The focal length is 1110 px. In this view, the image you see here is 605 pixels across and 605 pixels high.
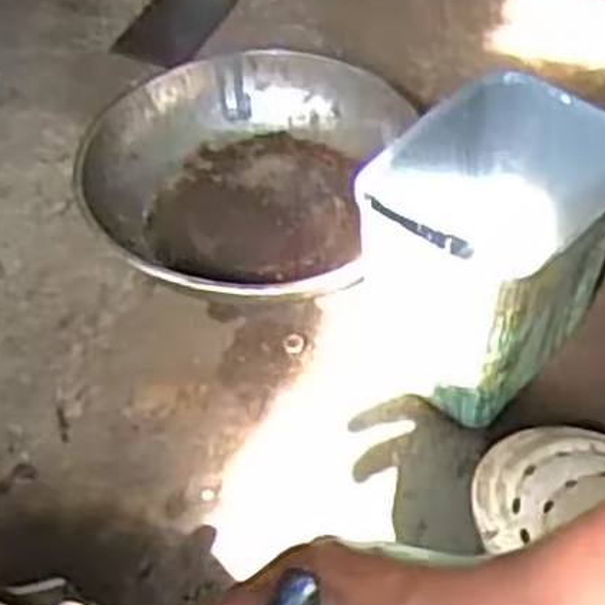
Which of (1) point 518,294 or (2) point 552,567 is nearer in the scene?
(2) point 552,567

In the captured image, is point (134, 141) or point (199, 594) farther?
point (134, 141)

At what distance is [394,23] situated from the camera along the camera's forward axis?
1058mm

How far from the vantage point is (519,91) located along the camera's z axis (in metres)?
0.704

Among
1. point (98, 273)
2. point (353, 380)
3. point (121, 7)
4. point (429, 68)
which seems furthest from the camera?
point (121, 7)

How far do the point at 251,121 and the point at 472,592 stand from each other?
64.0cm

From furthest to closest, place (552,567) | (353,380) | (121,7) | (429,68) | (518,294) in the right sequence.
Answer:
(121,7) → (429,68) → (353,380) → (518,294) → (552,567)

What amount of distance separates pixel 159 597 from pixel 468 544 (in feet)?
0.598

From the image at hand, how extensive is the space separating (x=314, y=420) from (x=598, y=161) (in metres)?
0.251

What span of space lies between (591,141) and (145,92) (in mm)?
386

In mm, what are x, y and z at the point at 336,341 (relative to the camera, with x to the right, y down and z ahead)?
(24, 27, 771)

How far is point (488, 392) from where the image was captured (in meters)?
0.683

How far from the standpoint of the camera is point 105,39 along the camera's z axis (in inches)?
42.53

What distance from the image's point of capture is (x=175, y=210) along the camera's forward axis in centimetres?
87.4

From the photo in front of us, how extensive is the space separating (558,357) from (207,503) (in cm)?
25.4

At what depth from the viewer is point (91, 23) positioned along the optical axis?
3.588ft

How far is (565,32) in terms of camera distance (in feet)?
3.363

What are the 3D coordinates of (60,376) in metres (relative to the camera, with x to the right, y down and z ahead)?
(-0.164, 0.050, 0.775)

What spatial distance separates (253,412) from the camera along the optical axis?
2.436 feet

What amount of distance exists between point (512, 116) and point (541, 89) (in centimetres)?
2.8

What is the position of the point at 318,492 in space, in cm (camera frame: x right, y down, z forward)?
(1.1, 11.8, 69.7)

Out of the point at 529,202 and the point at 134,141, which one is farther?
the point at 134,141

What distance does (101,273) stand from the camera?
0.838m
